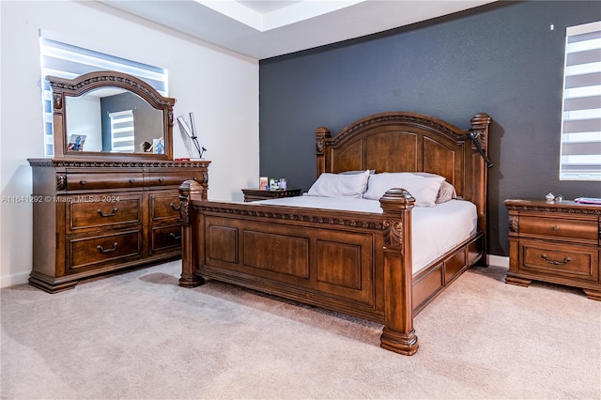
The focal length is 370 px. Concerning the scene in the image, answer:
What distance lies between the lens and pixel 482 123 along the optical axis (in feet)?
11.6

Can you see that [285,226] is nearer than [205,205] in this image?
Yes

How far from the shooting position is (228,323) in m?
2.31

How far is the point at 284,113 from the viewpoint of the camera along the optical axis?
524 cm

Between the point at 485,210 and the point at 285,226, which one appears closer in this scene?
the point at 285,226

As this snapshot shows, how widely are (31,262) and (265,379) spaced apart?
267 cm

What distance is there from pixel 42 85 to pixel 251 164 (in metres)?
2.68

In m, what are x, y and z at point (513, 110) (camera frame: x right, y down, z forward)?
(2.02, -0.85, 3.52)

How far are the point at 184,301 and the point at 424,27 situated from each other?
11.9 feet

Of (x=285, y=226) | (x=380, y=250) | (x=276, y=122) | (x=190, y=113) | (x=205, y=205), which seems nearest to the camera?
(x=380, y=250)

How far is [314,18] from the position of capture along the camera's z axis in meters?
3.92

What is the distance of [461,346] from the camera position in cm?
199

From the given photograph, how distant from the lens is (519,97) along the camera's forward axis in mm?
3482

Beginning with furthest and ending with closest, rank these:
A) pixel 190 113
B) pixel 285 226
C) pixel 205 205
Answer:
pixel 190 113
pixel 205 205
pixel 285 226

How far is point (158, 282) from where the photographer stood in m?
3.19

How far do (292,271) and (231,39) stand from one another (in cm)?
334

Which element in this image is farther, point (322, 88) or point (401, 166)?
point (322, 88)

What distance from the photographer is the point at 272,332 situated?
217 centimetres

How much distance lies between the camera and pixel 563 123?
330 centimetres

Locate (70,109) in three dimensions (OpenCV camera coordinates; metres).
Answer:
(-2.08, -0.82, 3.35)

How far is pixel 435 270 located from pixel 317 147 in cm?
262

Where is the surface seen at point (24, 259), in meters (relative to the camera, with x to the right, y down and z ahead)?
(-2.36, 0.51, 3.18)

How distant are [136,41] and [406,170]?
319cm
